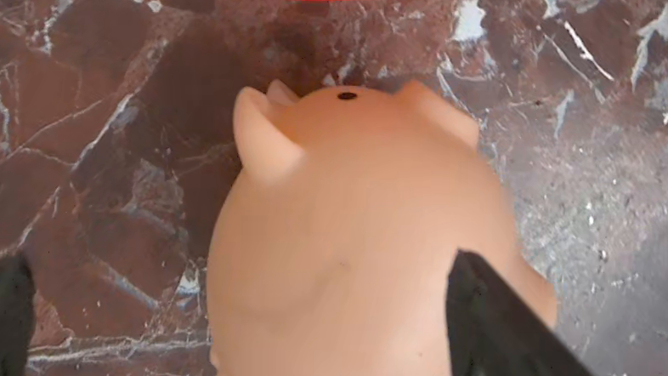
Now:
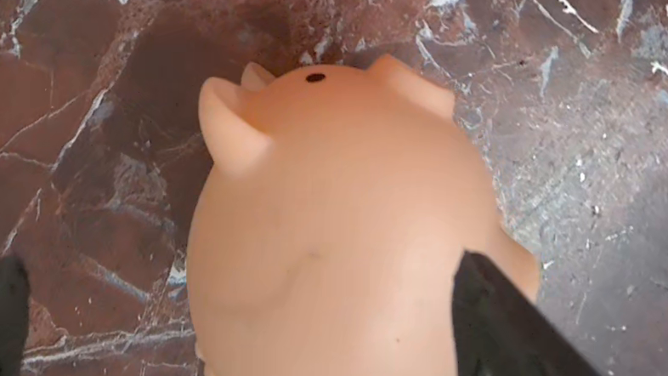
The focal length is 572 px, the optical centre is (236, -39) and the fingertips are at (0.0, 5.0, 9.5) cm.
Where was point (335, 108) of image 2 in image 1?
[366, 126]
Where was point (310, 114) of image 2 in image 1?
[342, 130]
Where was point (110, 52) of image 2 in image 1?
[138, 58]
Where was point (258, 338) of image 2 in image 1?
[282, 342]
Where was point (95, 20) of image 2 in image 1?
[127, 26]
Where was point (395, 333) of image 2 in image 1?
[416, 348]
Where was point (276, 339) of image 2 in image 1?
[300, 345]
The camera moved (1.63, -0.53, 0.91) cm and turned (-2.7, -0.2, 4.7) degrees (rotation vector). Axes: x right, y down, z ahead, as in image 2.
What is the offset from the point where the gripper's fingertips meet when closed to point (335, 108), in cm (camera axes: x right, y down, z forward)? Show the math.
Same point in image 1: (366, 126)
Lens distortion: small
With the camera's turn undone = (366, 126) rotated by (2.7, 0.2, -4.7) degrees = (378, 86)
Shift in x = 378 - 335 = 43 px
Pixels from centre = 378 - 236 = 142 px
Depth = (focal length * move right - pixels from centre * move ahead) / shift = (572 * 1.63 - 142 * 0.91) / 43 = (932.36 - 129.22) / 43 = 803.14 / 43 = 18.7 cm
Right of the camera ~ 3.2 cm
Down from the camera ~ 4.5 cm
From the fingertips = (right, down, depth) - fingertips = (3.2, 4.5, 18.7) - (0.0, 5.0, 9.5) = (3.2, -0.5, 9.2) cm
If I closed now, would that point be between the fingertips? no
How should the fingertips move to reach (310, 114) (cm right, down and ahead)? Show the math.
Same point in image 1: (342, 130)
Lens distortion: small
With the camera's turn undone = (342, 130) rotated by (2.7, 0.2, -4.7) degrees = (355, 92)
Shift in x = 355 - 310 = 45 px
Pixels from centre = 355 - 236 = 119 px
Depth = (focal length * move right - pixels from centre * move ahead) / shift = (572 * 1.63 - 119 * 0.91) / 45 = (932.36 - 108.29) / 45 = 824.07 / 45 = 18.3 cm
Right of the camera ~ 2.4 cm
Down from the camera ~ 4.6 cm
From the fingertips = (right, down, depth) - fingertips = (2.4, 4.6, 18.3) - (0.0, 5.0, 9.5) = (2.4, -0.4, 8.8) cm
If I closed now, would that point be between the fingertips? no
